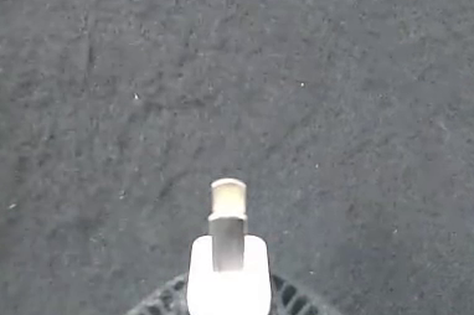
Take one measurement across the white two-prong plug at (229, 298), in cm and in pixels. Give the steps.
Actual span ~ 1.7 cm
Endpoints: (188, 294), (269, 302)
Apparent span = sqrt((269 - 188)**2 + (302 - 294)**2) = 81 px
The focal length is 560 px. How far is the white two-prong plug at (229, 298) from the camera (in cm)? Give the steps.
Distance from the camera = focal length * actual span / apparent span = 560 * 1.7 / 81 = 11.8 cm
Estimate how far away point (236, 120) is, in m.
0.19
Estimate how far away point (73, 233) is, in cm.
18.4
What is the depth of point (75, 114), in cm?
19.2
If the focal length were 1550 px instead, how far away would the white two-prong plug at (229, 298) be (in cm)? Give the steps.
Distance from the camera = focal length * actual span / apparent span = 1550 * 1.7 / 81 = 32.5 cm
